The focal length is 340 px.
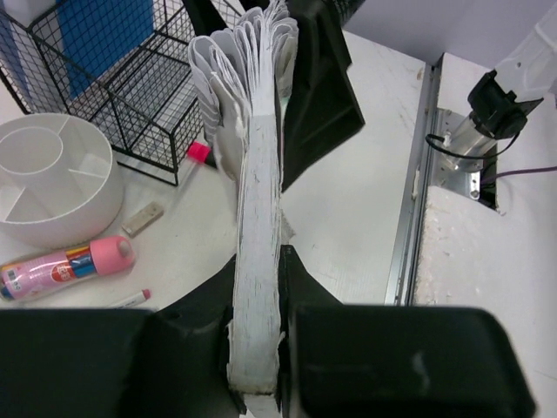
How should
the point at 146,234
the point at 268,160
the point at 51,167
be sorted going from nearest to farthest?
the point at 268,160, the point at 51,167, the point at 146,234

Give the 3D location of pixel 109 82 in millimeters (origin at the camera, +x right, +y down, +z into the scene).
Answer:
(-278, -212, 545)

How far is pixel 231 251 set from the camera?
0.462m

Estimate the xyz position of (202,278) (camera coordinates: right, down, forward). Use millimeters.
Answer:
(-101, 83, 438)

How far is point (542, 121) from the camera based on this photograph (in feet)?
2.364

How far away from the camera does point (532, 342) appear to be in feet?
1.549

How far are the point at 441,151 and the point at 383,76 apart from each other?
21.3 centimetres

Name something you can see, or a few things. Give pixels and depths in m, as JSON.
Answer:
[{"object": "white round organizer", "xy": [53, 173], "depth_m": 0.354}]

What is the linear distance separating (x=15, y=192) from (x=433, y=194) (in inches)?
22.67

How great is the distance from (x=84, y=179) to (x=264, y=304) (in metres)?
0.376

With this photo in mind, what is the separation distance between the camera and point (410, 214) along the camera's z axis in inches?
21.55

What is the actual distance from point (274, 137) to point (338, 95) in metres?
0.126

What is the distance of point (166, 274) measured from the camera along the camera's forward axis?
1.416 ft

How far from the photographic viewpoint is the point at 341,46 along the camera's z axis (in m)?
0.188

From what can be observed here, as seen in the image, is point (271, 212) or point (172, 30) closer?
point (271, 212)

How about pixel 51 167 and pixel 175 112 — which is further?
pixel 175 112

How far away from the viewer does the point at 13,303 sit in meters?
0.382

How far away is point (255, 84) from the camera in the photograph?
12.6 centimetres
